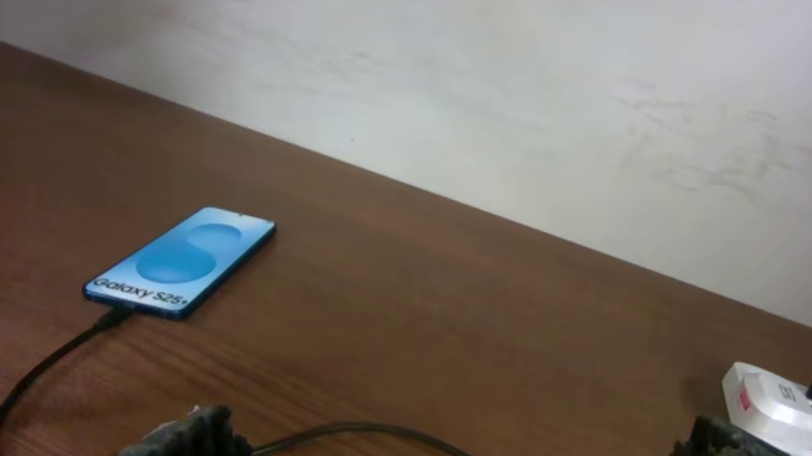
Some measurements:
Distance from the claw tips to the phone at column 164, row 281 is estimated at 35.0cm.
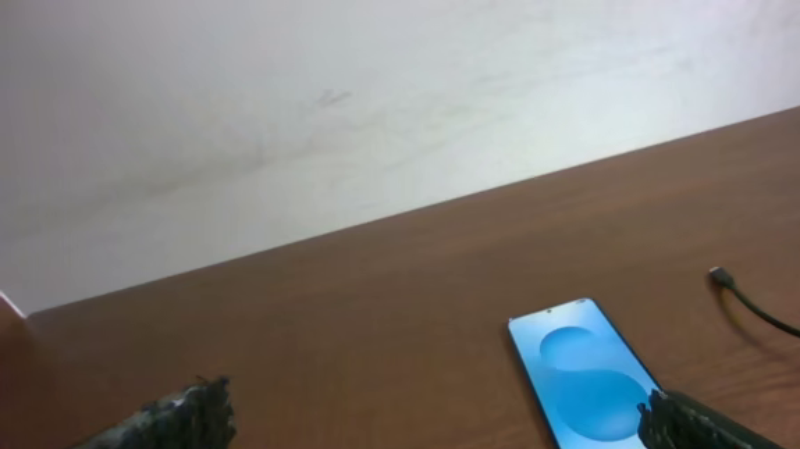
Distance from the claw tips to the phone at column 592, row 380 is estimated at 23.8cm.
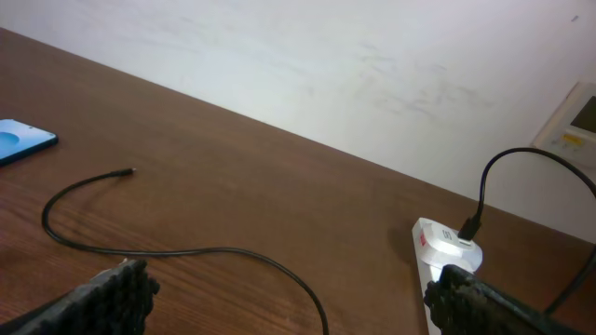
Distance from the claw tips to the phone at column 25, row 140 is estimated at 43.0cm.
